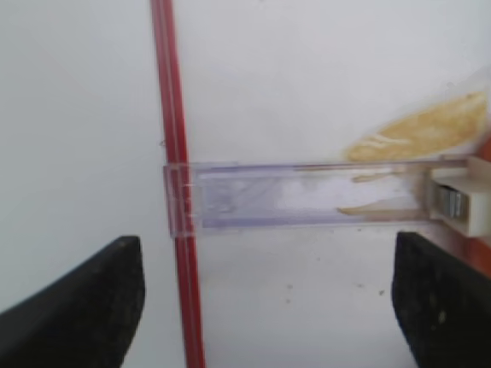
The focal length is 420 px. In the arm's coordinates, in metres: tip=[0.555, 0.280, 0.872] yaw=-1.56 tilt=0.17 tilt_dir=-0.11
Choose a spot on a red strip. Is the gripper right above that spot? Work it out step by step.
Red strip: at (194, 340)
Where the gripper would land: (262, 182)
Gap right in the image ≈ -0.038 m
Gap up in the image ≈ -0.092 m
Image right, in the arm's axes = (cos(yaw), sin(yaw)) = (cos(-1.56), sin(-1.56)) = (0.011, -1.000)
Image up, in the arm's axes = (-sin(yaw), cos(yaw)) = (1.000, 0.011)
Move = gap right · image right + gap up · image up = -0.038 · (0.011, -1.000) + (-0.092) · (1.000, 0.011) = (-0.092, 0.037) m
New position = tip + move = (0.555, 0.280) + (-0.092, 0.037) = (0.463, 0.317) m
Length of the move = √((-0.092)² + 0.037²) = 0.099 m
Lined up (within 0.02 m)? 0.099 ≥ 0.02, so no
